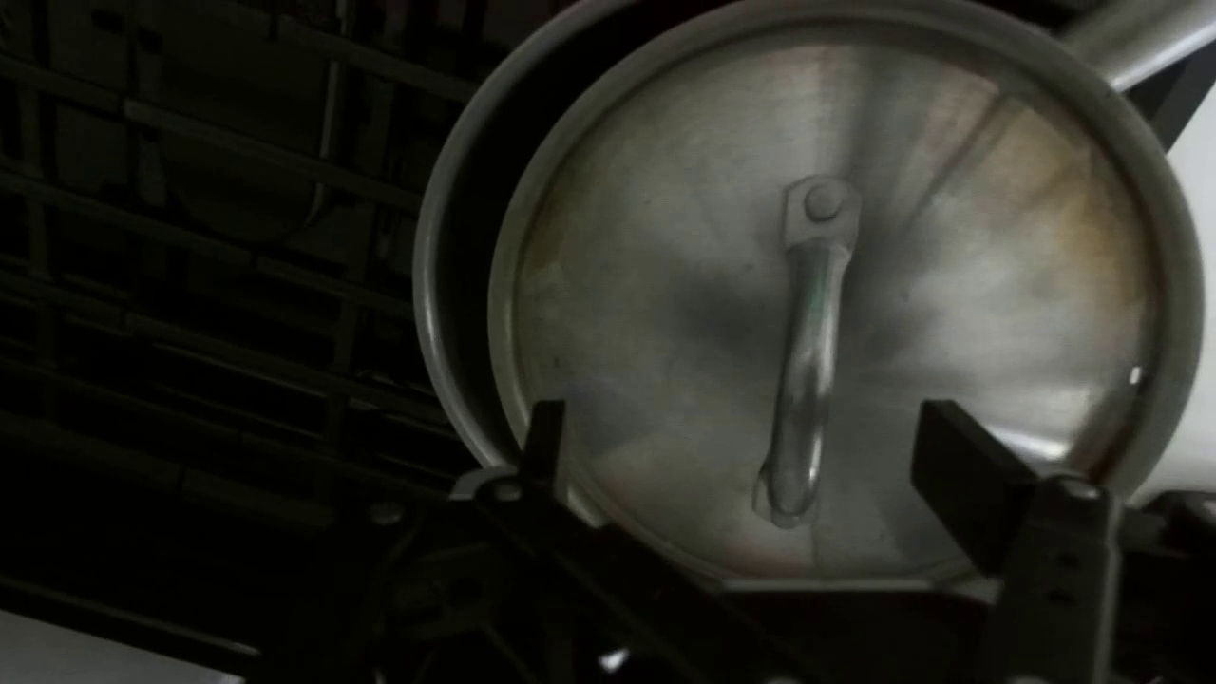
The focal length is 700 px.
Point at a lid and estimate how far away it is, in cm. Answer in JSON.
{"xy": [998, 291], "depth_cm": 18.7}
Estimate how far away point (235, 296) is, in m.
0.340
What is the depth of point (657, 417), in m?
0.205
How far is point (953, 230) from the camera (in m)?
0.184
